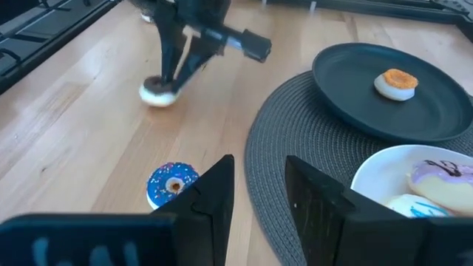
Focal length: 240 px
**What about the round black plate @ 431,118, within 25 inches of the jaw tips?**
Yes.

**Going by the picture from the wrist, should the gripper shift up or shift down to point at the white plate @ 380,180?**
Down.

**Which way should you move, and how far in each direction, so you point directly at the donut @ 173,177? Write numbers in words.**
Left: three inches, then down: two inches.

